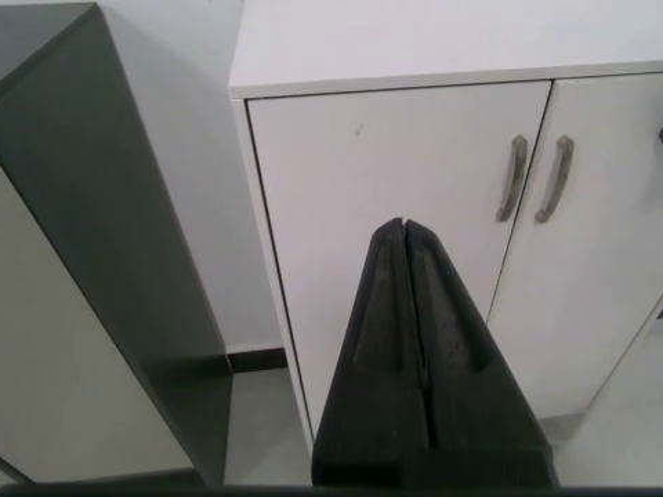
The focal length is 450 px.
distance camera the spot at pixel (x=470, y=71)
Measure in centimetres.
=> 35.7
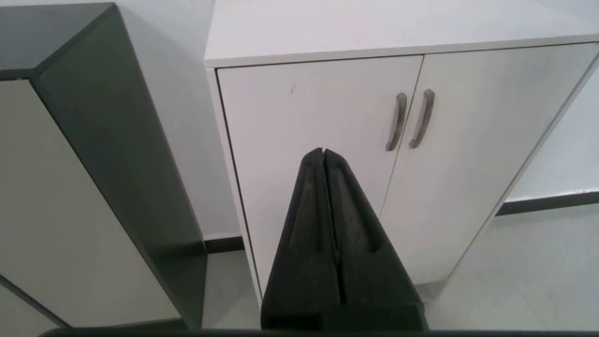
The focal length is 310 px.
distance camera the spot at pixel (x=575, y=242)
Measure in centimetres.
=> 102.0
